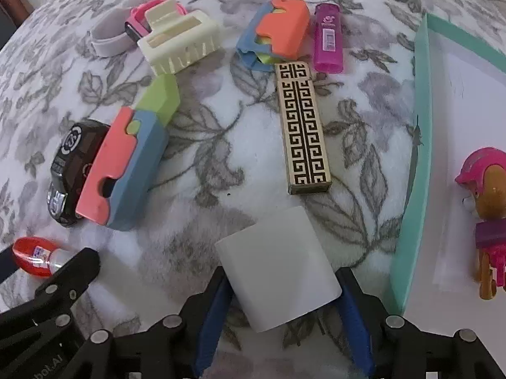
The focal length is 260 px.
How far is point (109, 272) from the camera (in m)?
0.122
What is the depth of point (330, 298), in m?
0.095
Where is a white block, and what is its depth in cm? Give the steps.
Location: (279, 272)
Endpoints: (256, 223), (300, 316)
Size in pixels = sqrt((300 - 256)**2 + (316 - 223)**2) = 103 px
Actual size ~ 4.1 cm
Depth = focal length * actual size / size in pixels = 260 * 4.1 / 103 = 10.3 cm
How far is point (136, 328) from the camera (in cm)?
11.6
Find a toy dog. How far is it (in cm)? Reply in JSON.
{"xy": [492, 176], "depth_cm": 9.5}
